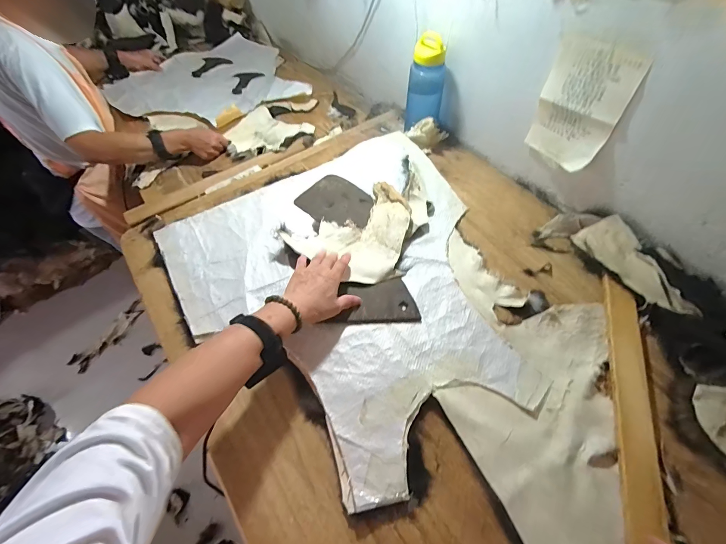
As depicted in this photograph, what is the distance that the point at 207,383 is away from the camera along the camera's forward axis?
35.0cm

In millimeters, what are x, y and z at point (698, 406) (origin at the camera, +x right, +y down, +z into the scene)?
(468, 188, 469)

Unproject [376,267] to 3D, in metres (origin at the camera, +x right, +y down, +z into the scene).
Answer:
(0.025, -0.008, 0.621)

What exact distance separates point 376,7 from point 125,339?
1809 millimetres

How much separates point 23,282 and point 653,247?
8.840ft

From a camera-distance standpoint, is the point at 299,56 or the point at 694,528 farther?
the point at 299,56

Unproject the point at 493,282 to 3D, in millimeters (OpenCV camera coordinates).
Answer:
(234, 20, 602)

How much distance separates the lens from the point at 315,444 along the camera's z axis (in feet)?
1.529

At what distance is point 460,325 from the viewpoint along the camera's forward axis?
1.829ft

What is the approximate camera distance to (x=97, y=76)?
4.025 feet

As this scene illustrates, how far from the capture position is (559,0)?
51.6 centimetres

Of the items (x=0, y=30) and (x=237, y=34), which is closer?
(x=0, y=30)

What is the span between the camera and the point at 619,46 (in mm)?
489

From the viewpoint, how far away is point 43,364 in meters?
1.623

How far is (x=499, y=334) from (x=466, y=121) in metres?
0.529

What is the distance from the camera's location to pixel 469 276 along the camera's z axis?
61.1 centimetres

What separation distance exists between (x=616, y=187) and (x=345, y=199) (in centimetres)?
50.7

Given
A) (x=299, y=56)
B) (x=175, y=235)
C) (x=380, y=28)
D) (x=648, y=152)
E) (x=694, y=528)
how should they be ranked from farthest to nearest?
(x=299, y=56) → (x=380, y=28) → (x=175, y=235) → (x=648, y=152) → (x=694, y=528)

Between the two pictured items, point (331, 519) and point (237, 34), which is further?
point (237, 34)

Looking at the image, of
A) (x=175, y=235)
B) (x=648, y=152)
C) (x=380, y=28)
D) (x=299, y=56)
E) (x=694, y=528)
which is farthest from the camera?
(x=299, y=56)

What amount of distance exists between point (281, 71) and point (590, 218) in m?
1.196

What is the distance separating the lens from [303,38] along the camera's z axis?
45.44 inches

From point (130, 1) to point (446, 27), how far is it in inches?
54.13
